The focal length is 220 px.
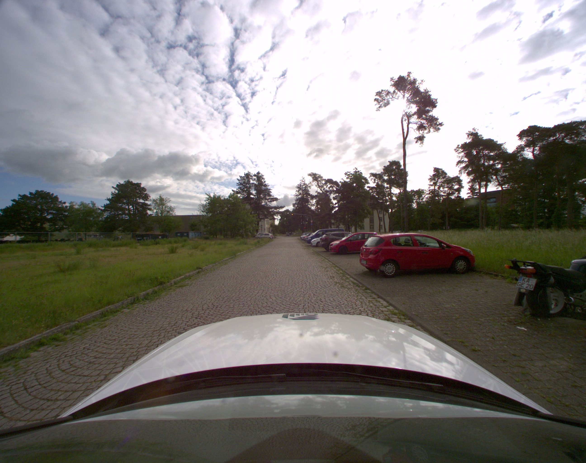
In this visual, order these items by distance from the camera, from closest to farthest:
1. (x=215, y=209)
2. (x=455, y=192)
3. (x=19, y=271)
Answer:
1. (x=19, y=271)
2. (x=215, y=209)
3. (x=455, y=192)

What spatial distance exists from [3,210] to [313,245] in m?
98.5

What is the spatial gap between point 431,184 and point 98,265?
84.8 meters

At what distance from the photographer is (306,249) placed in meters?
21.4

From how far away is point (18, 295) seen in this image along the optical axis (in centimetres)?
530

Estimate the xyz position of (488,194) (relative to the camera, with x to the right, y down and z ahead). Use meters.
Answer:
(39.21, -7.16, 44.94)

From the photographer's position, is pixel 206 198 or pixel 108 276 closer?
pixel 108 276

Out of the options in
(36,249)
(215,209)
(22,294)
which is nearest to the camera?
(22,294)

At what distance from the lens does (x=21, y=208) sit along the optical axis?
63520 mm

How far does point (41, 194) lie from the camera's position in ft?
230

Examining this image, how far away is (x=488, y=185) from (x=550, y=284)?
54.9m

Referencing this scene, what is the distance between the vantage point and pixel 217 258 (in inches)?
515

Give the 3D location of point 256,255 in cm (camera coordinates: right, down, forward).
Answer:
(-276, 174, 1504)

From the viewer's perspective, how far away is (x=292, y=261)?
11684 mm

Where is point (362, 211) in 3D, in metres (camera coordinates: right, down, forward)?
(17.76, -5.00, 59.46)

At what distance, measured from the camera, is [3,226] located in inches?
2529

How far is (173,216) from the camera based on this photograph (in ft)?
246

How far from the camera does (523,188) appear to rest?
170 ft

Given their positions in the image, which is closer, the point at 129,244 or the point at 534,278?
the point at 534,278

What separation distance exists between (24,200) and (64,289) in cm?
9808

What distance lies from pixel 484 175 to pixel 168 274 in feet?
172

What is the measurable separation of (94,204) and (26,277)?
83.2 m
